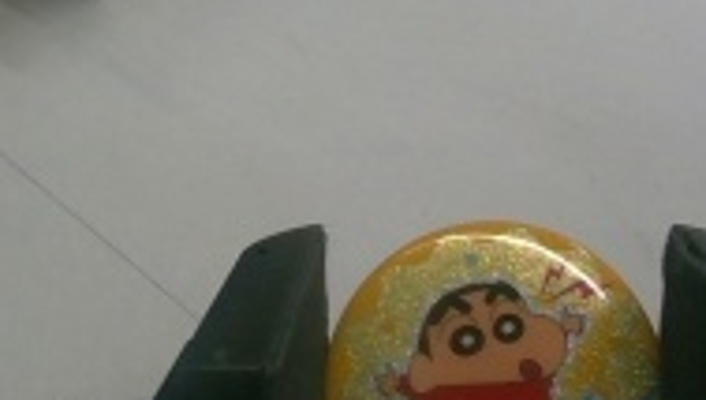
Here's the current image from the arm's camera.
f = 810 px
**Question:** Which is farther away in this picture, the spot at (237, 214) or the round yellow glittery badge at (494, 394)?
**Answer:** the spot at (237, 214)

**Question:** I'd like the distance from the camera to the spot at (506, 5). (Unit: centimeters)
**Answer:** approx. 26.3 centimetres

**Question:** Camera-to-spot at (35, 136) range (centimeters)?
**Answer:** approx. 26.6 centimetres

**Question:** Please identify which of the spot at (155, 229) and the spot at (57, 99) is nearest the camera.
**Answer:** the spot at (155, 229)

**Question:** Estimate the distance from the camera to the spot at (603, 46). (Unit: centimeters)
**Answer:** approx. 24.4 centimetres

**Question:** What's the depth of the spot at (304, 57) in this frame (centimeters)?
**Answer:** approx. 26.5 centimetres

